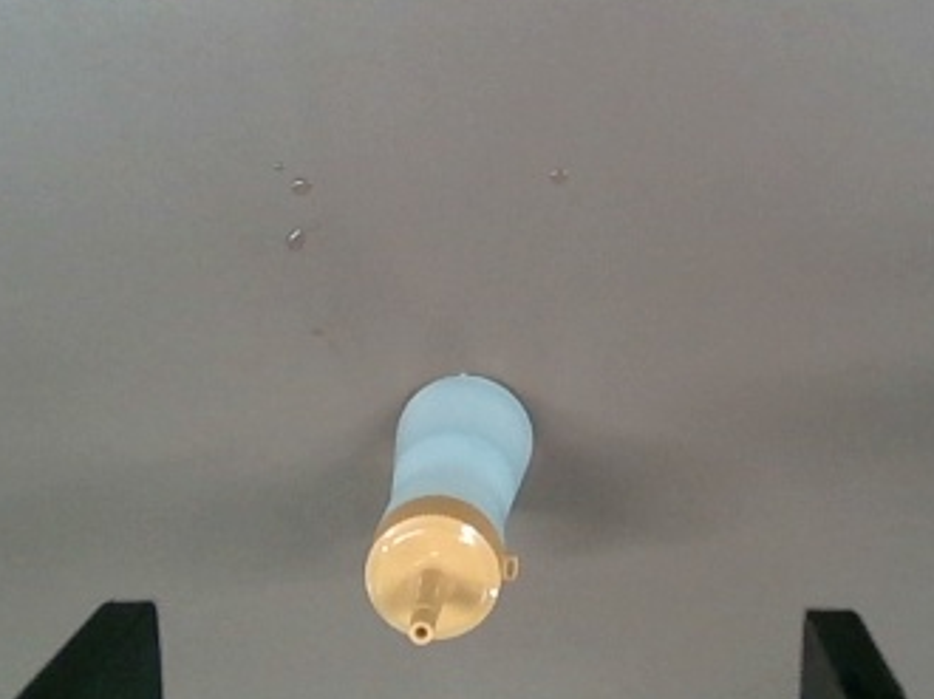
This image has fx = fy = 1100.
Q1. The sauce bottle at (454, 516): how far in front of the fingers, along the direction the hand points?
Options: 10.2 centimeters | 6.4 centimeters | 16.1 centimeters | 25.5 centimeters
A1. 25.5 centimeters

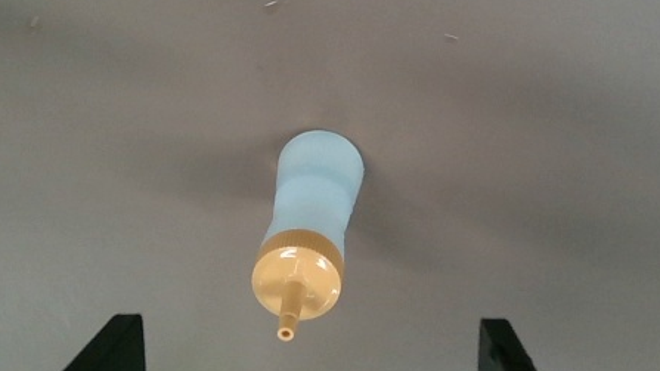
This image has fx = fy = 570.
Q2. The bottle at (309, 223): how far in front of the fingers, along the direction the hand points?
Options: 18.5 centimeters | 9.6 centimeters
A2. 18.5 centimeters

